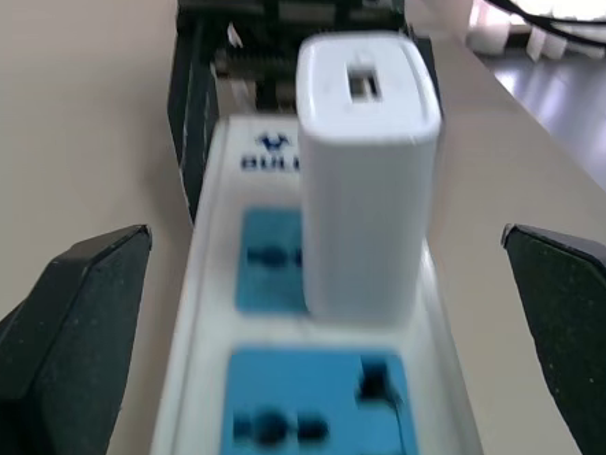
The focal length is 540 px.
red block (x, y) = not in frame
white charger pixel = (369, 167)
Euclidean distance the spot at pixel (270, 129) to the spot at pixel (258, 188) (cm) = 2.6
